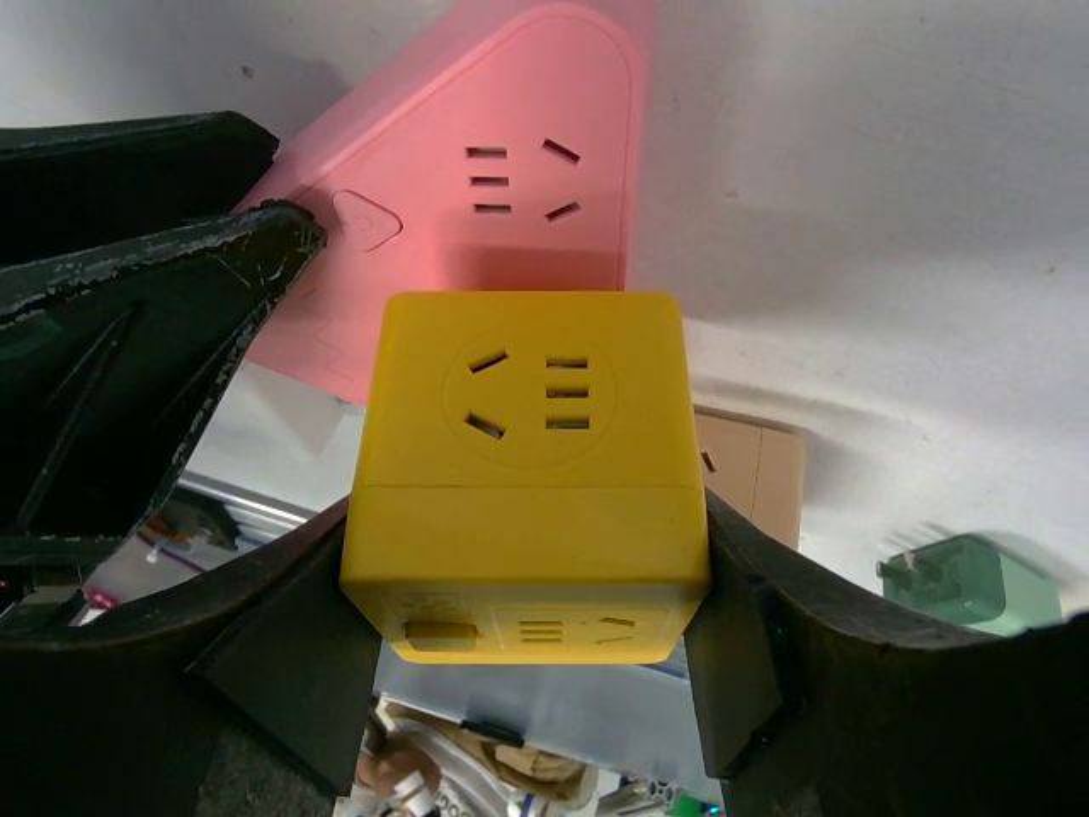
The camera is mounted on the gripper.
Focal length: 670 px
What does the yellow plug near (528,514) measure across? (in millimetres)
56 millimetres.

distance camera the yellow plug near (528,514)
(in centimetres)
10.5 centimetres.

